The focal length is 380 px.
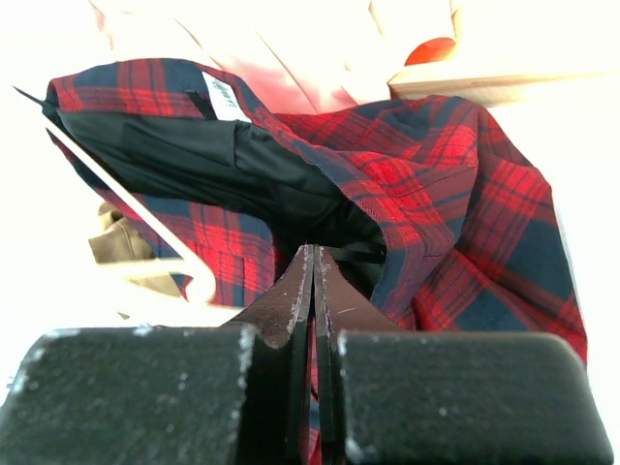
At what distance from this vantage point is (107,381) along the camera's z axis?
1.39 inches

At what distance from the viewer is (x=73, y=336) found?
3.7 centimetres

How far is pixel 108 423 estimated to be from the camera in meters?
0.033

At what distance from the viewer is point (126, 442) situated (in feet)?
0.106

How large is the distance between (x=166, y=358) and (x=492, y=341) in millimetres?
32

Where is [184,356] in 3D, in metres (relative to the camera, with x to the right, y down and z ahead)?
(-0.012, 0.011, 0.036)

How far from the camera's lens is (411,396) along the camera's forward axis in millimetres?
34

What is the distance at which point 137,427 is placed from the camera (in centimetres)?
3.3

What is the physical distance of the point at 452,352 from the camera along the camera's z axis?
36mm

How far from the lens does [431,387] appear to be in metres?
0.035

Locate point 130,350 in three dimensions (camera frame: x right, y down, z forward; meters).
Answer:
(-0.018, 0.011, 0.037)
